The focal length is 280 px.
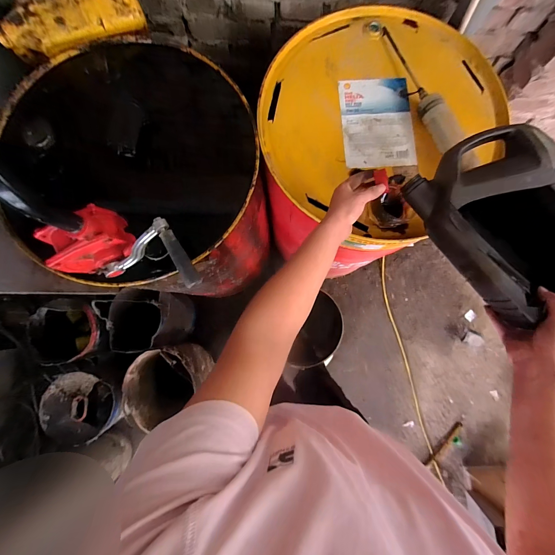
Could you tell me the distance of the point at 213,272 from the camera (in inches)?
30.14

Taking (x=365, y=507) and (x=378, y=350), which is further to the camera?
(x=378, y=350)

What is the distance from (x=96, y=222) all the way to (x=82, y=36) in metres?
0.499

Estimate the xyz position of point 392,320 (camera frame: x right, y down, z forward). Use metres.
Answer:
(0.576, 0.207, 1.380)

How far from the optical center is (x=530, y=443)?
0.338 metres

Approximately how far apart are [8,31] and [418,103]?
83.6 centimetres

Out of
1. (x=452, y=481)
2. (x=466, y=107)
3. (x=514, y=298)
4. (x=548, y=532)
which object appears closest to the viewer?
(x=548, y=532)

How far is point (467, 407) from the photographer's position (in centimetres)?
133.9

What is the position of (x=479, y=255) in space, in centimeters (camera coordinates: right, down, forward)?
(30.4, -3.5, 40.7)

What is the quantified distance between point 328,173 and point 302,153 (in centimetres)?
7.5

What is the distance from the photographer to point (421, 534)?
0.718 ft

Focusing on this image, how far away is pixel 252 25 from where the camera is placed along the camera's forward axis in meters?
0.753

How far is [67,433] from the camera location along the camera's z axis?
1056 mm

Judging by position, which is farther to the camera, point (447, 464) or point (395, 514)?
point (447, 464)

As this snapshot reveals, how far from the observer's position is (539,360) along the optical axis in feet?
1.209

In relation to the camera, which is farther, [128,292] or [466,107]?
[128,292]

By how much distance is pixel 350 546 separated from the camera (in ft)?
0.536

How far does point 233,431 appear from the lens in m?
0.225

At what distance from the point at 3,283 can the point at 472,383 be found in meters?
1.784

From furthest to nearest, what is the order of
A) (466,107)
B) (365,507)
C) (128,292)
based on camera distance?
(128,292) → (466,107) → (365,507)

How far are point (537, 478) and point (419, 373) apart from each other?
1130 millimetres

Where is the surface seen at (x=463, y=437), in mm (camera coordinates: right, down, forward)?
(887, 749, 1323)

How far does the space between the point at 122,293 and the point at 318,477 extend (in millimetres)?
1133
